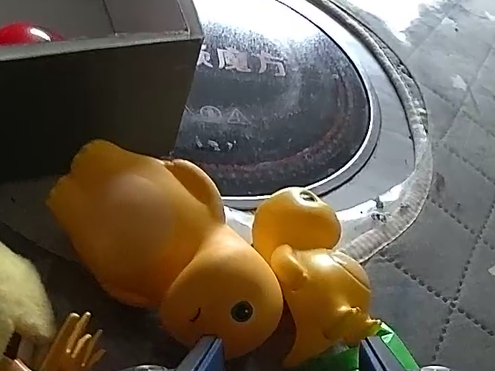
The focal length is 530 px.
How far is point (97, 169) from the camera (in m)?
0.176
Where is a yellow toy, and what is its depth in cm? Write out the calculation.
Position in the image: (144, 221)
Edges: (94, 141), (236, 356)
Size in pixels = √((236 − 94)² + (356 − 141)²) = 258 px
Physical size ≈ 9.0 cm
Distance from the camera = focal length × physical size ÷ size in pixels = 530 × 9.0 ÷ 258 = 18.5 cm
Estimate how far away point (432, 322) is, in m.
0.246
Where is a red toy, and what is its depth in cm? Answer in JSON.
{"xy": [20, 33], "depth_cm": 21.3}
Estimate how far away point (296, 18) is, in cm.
38.7
